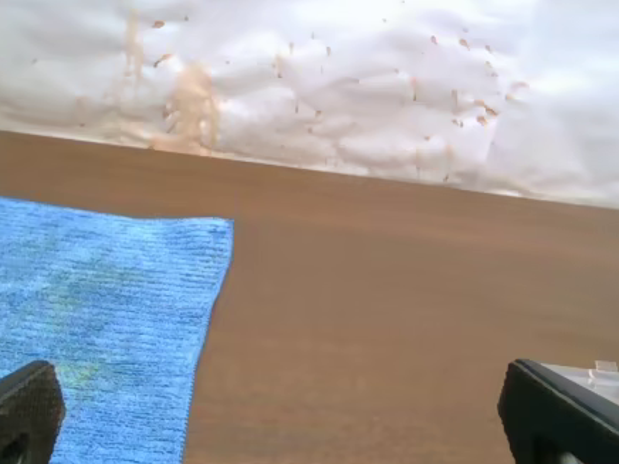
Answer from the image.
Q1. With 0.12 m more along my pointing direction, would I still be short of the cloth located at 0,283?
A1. Yep

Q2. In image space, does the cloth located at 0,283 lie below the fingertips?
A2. Nope

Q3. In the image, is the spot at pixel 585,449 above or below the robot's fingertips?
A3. Below

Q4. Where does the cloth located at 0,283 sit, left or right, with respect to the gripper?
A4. Left

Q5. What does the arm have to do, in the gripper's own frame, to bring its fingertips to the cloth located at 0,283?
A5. Left by 0.227 m / down by 0.131 m / forward by 0.215 m

